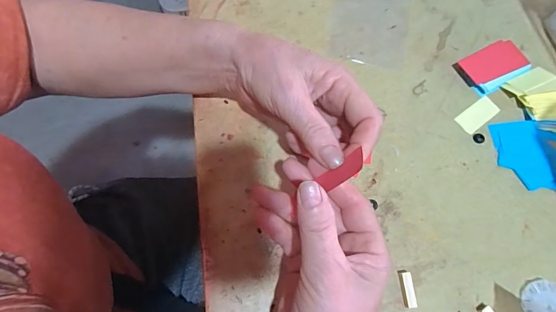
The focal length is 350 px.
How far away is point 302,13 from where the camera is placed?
1.248 ft

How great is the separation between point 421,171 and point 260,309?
184mm

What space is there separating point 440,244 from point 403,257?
35 millimetres

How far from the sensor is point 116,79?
31.5 cm

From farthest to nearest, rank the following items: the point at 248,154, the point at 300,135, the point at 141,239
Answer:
the point at 141,239, the point at 248,154, the point at 300,135

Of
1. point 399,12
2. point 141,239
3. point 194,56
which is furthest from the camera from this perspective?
point 141,239

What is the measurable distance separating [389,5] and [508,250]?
10.70 inches

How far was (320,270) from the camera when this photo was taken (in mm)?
201

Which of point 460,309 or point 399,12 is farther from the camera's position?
point 399,12

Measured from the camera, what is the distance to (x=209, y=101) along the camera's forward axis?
336mm

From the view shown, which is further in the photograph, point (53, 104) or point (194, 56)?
point (53, 104)

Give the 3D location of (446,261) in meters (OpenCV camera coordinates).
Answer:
(0.141, 0.088, 0.293)

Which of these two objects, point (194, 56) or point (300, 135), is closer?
point (300, 135)

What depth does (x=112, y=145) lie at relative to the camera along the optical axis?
43.12 inches

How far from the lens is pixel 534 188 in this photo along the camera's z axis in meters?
0.316

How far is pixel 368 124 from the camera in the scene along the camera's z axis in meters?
0.239

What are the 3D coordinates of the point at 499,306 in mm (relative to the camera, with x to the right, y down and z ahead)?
(177, 120, 280)

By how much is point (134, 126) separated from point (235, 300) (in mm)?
968

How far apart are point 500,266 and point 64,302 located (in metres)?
0.351

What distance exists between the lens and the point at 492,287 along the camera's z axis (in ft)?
0.938

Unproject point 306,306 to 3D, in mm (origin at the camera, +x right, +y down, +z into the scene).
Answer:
(16, 85, 201)

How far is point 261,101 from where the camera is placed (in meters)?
0.247

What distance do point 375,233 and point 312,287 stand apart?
0.185 ft
